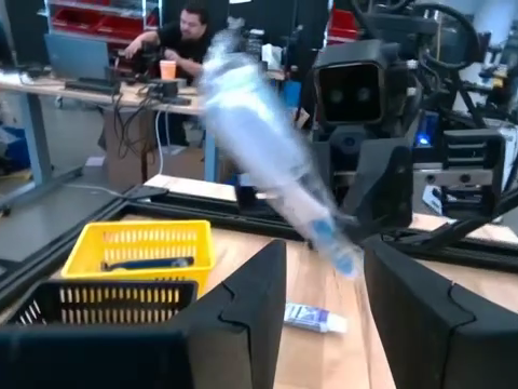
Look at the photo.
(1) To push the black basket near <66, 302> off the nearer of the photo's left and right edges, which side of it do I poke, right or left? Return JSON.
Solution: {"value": "right"}
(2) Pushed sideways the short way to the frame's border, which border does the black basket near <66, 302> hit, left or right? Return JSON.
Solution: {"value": "left"}
